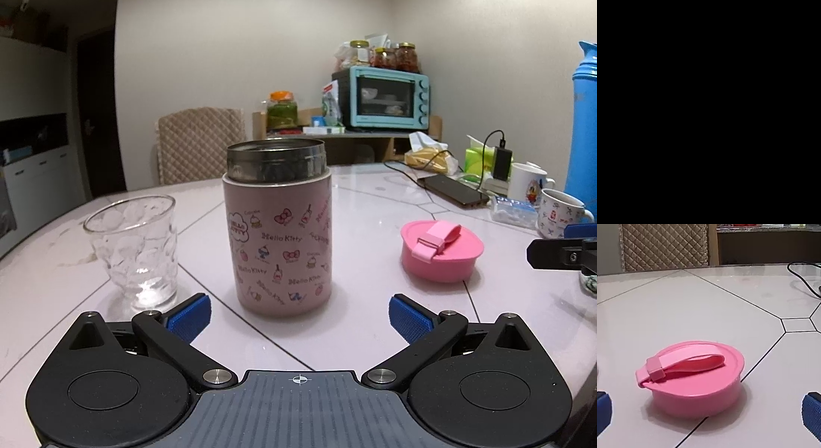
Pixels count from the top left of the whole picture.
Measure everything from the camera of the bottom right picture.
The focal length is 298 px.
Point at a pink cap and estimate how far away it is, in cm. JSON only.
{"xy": [694, 376], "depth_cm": 25.7}
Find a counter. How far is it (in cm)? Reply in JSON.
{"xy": [705, 304], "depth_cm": 51.2}
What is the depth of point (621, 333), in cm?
43.5
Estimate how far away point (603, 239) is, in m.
1.571
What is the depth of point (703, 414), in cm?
24.5
